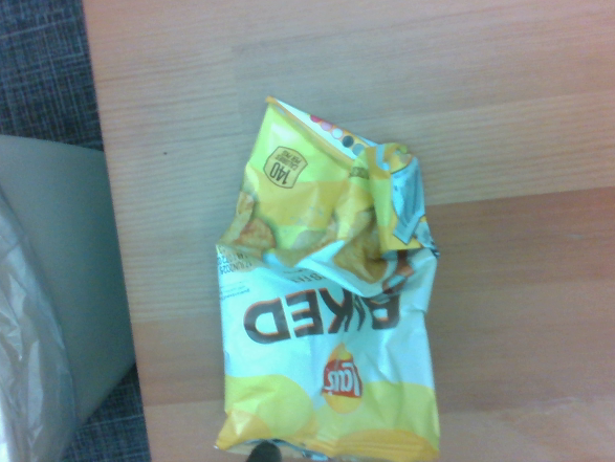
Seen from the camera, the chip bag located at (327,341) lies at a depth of 26.6 cm.
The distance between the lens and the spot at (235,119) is 29.0 cm.
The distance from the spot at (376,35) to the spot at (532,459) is 20.6 cm.
